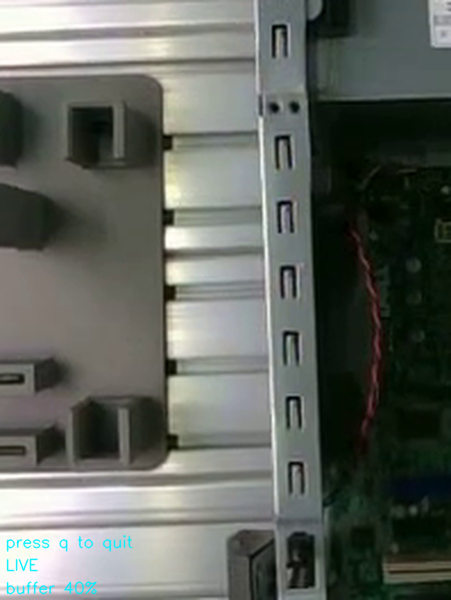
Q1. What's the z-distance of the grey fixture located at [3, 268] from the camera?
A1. Close to 48.8 cm.

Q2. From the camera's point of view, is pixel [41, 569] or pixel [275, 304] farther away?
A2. Pixel [41, 569] lies farther out.

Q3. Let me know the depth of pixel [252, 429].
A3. Its depth is about 47.9 cm.

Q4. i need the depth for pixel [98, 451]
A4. Maybe 45.6 cm.

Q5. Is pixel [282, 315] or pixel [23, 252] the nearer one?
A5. It looks like pixel [282, 315] is nearer.

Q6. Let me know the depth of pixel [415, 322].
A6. Depth: 45.0 cm.

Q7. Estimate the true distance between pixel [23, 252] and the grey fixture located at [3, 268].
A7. Estimated: 1.3 cm.

